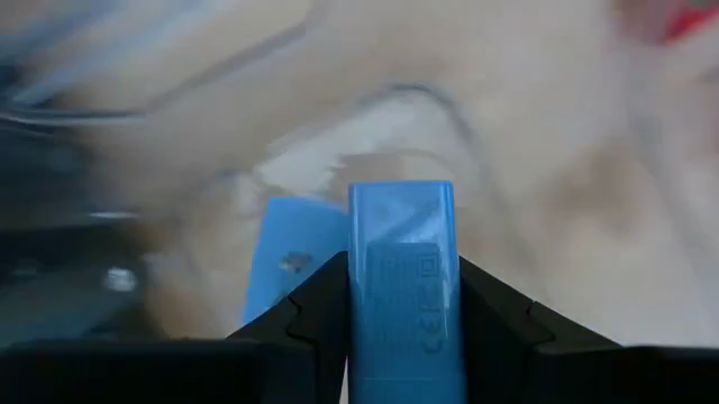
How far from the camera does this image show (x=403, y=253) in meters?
0.086

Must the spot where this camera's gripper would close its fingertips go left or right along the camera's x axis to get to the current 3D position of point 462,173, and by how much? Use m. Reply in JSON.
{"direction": "right", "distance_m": 0.036}

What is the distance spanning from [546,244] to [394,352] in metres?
0.122

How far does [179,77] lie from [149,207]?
62 mm

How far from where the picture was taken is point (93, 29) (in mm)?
165

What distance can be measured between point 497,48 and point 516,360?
145 mm

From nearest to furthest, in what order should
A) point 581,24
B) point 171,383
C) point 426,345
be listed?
1. point 171,383
2. point 426,345
3. point 581,24

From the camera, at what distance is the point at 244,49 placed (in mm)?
165

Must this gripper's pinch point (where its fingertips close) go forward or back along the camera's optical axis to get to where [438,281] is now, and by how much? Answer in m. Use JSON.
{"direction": "back", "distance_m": 0.025}

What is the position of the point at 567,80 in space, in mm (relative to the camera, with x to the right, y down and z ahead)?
(94, -58, 166)

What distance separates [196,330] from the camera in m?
0.176

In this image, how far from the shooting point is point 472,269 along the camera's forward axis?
0.092 metres

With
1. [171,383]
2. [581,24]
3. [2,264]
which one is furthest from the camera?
[581,24]

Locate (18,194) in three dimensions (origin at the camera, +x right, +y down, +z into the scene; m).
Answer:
(-0.163, -0.005, 0.171)

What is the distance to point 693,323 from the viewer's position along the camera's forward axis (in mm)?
176

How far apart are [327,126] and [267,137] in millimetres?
28

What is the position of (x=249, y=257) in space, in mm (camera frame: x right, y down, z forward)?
(-54, 25, 172)

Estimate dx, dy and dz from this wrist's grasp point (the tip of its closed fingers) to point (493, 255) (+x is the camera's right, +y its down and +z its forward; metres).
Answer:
(0.052, 0.004, 0.062)

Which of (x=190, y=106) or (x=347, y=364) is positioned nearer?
(x=347, y=364)

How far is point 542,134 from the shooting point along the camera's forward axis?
0.168 meters

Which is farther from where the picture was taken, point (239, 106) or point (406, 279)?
point (239, 106)

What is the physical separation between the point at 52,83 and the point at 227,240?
109mm

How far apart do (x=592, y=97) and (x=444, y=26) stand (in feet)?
0.249

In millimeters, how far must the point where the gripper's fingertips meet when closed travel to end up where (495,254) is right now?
82

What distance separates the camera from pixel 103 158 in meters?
0.169

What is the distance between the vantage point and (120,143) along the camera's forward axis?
16.9 centimetres

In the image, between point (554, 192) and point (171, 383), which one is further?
point (554, 192)
